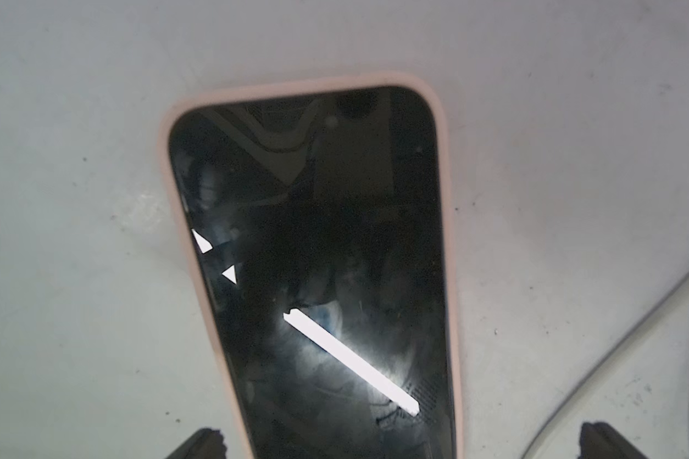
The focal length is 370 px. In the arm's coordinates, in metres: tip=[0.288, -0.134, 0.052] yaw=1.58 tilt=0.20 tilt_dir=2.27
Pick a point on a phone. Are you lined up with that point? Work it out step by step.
Phone: at (316, 299)
Spot straight below the gripper: (368, 353)
Offset right in the picture: about -0.017 m
Offset up in the picture: about 0.021 m
Picture right, in the arm's axes = (cos(yaw), sin(yaw)) = (cos(1.58), sin(1.58)) = (-0.009, 1.000)
Picture up, in the arm's axes = (-sin(yaw), cos(yaw)) = (-1.000, -0.009)
Move = offset right * picture right + offset up * picture up = -0.017 * (-0.009, 1.000) + 0.021 * (-1.000, -0.009) = (-0.021, -0.017) m
Goal = tip + move = (0.288, -0.134) + (-0.021, -0.017) = (0.267, -0.151) m
Length of the move = sqrt((-0.021)^2 + (-0.017)^2) = 0.027 m
Lined up (within 0.02 m)? 0.027 >= 0.02, so no
